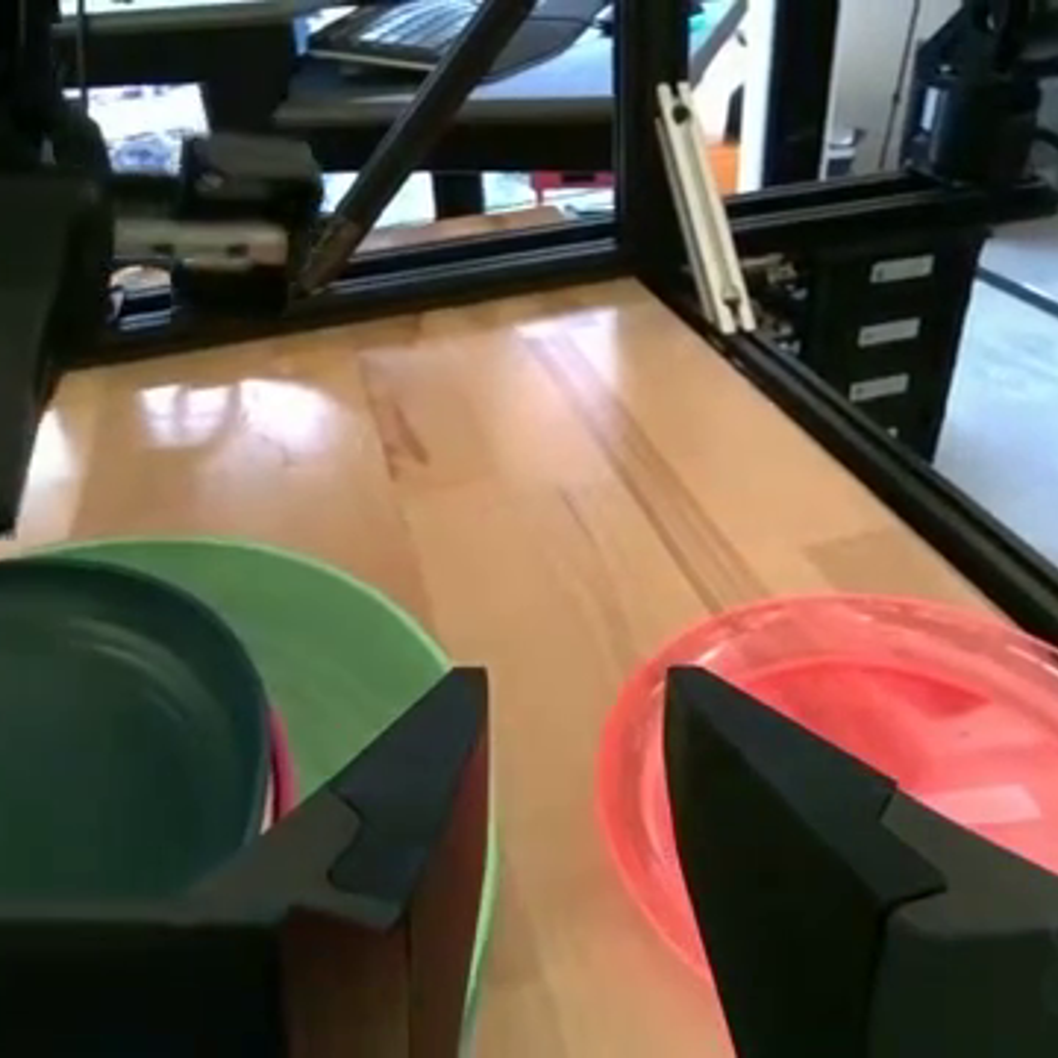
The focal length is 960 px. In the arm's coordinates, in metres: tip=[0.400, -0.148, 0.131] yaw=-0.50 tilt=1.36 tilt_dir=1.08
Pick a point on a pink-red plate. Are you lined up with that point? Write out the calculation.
Pink-red plate: at (918, 765)
Going straight down, the gripper lands: below the image
Error right in the image ≈ 0.105 m
Error up in the image ≈ 0.112 m
Image right, in the arm's axes = (cos(yaw), sin(yaw)) = (cos(-0.50), sin(-0.50)) = (0.878, -0.479)
Image up, in the arm's axes = (-sin(yaw), cos(yaw)) = (0.479, 0.878)
Move = error right × image right + error up × image up = 0.105 × (0.878, -0.479) + 0.112 × (0.479, 0.878) = (0.146, 0.048) m
New position = tip + move = (0.400, -0.148) + (0.146, 0.048) = (0.546, -0.100) m
Distance to move = √(0.146² + 0.048²) = 0.154 m
Lined up (within 0.02 m)? 0.154 ≥ 0.02, so no
